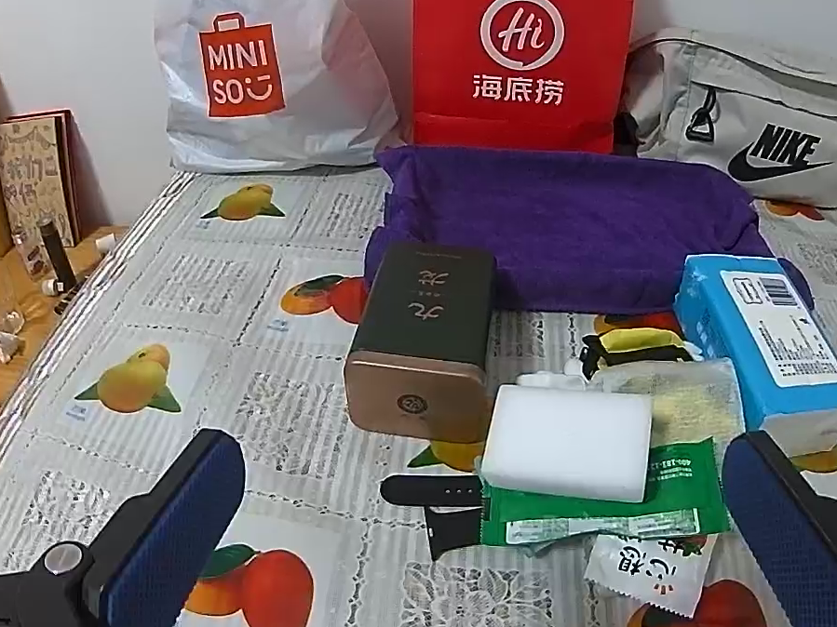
**To list the grey Nike pouch after the white sponge block near (553, 441) when naming things across the image from one edge to the other, which edge, left or right, do you begin at?**
left

**Suppose the robot wants the blue tissue pack to leave its view as fast as possible. Should it rotate the camera left or right?**
left

**Which direction should the white sponge block near (553, 441) be pushed, away from the camera or toward the camera, so it ends up the same distance from the lens as the grey Nike pouch?**
away from the camera

**Would a gripper moving from the blue tissue pack to the white sponge block near (553, 441) need to go leftward in the frame?**
yes

